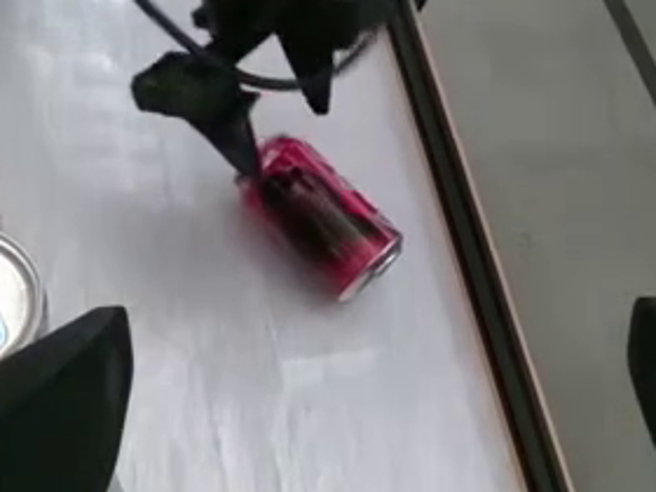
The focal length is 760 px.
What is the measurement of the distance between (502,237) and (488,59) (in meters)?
0.518

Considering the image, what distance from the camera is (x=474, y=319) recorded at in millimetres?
594

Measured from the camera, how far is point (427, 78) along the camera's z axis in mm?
673

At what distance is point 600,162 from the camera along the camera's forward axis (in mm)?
1887

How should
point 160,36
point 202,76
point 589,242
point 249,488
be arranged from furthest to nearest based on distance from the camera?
point 589,242, point 160,36, point 249,488, point 202,76

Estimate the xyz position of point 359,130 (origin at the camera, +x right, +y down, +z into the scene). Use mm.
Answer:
(27, -99, 642)

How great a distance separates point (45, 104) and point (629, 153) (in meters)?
1.679

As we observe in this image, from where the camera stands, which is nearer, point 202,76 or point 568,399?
point 202,76

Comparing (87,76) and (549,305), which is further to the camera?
(549,305)

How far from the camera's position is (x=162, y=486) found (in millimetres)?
479

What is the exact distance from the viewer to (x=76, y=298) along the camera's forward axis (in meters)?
0.514

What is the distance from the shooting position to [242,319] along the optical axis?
0.541 m

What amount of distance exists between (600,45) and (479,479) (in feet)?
5.971

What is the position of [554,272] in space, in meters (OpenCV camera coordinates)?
(0.500, 0.058, 1.700)

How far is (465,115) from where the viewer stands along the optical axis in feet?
6.017

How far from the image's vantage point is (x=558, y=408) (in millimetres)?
1553

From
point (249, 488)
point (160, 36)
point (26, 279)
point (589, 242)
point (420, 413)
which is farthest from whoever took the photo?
point (589, 242)

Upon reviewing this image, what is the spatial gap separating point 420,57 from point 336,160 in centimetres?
13.8

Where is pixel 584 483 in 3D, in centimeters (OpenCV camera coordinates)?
(49.6, 45.8, 149.8)

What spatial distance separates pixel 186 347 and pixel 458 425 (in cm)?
20.2

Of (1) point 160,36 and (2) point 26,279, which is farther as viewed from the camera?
(1) point 160,36

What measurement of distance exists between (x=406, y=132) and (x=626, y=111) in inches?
60.71

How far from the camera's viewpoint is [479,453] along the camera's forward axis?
54.8 cm
